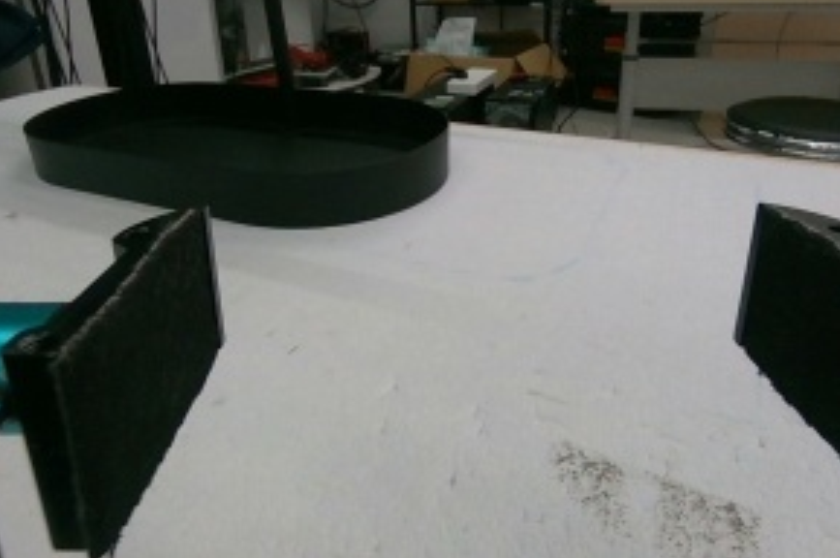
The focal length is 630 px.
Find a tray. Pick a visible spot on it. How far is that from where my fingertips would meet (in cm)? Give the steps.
Where the fingertips would meet: at (461, 251), depth ~ 11.2 cm
Tray: at (231, 172), depth ~ 31.7 cm
Forward = object depth - fingertip depth = 31.7 - 11.2 = 20.5 cm
Right of the fingertips ~ -9.9 cm
Down from the fingertips ~ -2.7 cm
Total distance = sqrt(forward**2 + right**2 + down**2) = sqrt(20.5**2 + (-9.9)**2 + (-2.7)**2) = 22.9 cm
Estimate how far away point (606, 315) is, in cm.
23.9
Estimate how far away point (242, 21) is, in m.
2.75
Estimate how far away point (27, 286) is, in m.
0.28
